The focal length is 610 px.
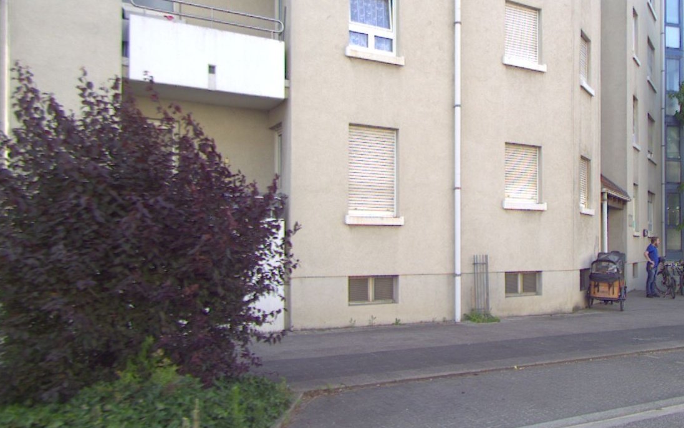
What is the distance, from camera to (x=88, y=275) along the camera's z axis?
474 centimetres

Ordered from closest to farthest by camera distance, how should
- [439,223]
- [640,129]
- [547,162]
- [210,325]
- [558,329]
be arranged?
[210,325], [558,329], [439,223], [547,162], [640,129]

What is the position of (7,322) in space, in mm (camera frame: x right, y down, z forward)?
(-2400, 768, 4828)

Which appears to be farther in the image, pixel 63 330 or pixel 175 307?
pixel 175 307

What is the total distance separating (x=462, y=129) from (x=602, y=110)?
9.03m

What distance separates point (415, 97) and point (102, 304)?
25.7ft

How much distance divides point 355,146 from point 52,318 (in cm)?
678

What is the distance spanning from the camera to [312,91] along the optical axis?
1044cm

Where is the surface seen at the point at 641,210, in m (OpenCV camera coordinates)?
(10.72, -0.14, 20.83)

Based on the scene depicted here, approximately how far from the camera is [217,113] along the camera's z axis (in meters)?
11.0

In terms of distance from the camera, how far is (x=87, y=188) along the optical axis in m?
4.73

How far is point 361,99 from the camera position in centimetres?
1076

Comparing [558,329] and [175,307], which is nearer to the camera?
[175,307]

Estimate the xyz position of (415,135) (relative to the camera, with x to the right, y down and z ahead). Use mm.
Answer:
(1359, -1391, 11210)

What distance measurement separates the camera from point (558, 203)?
12.6m

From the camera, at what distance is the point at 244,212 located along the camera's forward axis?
5.11 meters

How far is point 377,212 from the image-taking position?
10.8 m

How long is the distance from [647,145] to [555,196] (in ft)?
42.6

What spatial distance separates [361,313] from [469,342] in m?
2.66

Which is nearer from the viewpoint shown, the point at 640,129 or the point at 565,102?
the point at 565,102

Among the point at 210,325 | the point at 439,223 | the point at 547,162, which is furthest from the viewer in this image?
the point at 547,162

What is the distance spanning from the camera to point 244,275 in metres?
5.37

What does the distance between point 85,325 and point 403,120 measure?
764 cm
